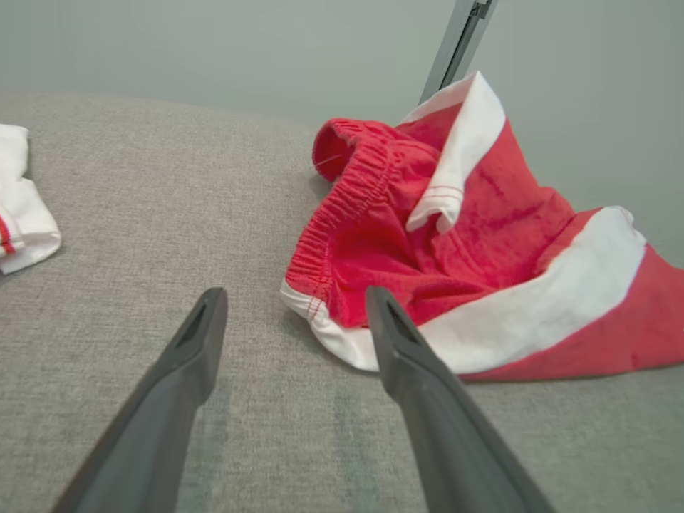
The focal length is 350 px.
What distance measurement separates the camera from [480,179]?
0.587 feet

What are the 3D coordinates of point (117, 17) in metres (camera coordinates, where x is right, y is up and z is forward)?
(-0.334, 0.361, 0.490)

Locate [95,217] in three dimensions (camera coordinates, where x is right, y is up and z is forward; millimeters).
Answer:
(-131, 21, 172)

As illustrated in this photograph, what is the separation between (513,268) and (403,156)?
87 millimetres

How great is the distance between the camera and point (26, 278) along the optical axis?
0.444 ft

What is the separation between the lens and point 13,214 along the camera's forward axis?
13.7cm

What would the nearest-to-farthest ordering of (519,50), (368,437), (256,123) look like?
(368,437), (256,123), (519,50)

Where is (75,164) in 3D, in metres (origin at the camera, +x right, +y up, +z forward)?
(-0.170, 0.059, 0.205)

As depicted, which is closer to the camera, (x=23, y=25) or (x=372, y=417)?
(x=372, y=417)

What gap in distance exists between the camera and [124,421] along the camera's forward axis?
0.059 metres

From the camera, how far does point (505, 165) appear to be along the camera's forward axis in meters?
0.186

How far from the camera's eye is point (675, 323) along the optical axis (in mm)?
194

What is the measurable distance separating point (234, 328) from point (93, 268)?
0.239ft

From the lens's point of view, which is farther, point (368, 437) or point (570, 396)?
point (570, 396)

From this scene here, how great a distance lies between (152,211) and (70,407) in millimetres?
112

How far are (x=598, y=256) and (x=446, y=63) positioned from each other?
0.562m

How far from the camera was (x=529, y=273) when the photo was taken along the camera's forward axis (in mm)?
186

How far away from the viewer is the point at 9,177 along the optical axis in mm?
155

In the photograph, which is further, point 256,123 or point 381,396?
point 256,123

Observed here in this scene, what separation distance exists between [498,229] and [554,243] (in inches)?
1.35

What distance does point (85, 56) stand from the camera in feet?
1.680

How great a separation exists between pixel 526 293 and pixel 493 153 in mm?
74

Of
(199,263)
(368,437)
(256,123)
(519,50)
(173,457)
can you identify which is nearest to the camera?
(173,457)
